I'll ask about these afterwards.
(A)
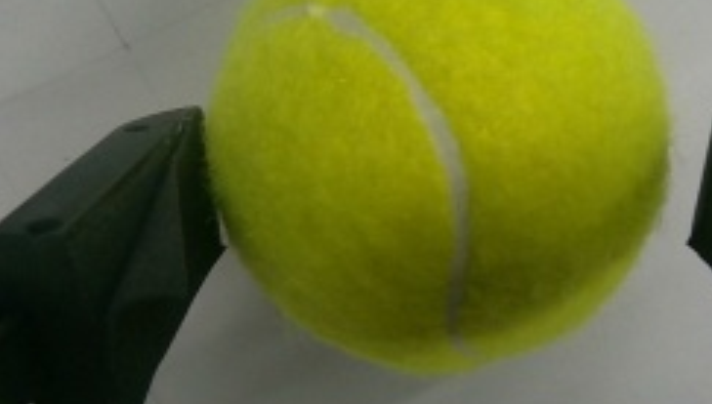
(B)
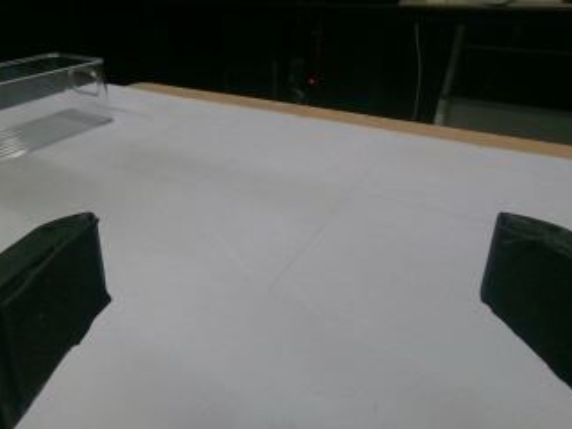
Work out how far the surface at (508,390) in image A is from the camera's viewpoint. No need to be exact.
Estimated at 0.14 meters.
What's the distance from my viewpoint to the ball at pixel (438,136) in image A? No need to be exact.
Around 0.06 meters.
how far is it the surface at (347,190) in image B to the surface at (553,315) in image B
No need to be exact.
It comes to 0.25 meters.
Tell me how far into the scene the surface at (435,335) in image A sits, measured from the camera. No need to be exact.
Looks like 0.07 meters.
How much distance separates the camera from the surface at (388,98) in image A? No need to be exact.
0.07 meters from the camera.
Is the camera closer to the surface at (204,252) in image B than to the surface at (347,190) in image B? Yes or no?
Yes.
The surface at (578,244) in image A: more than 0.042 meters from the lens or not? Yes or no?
Yes.
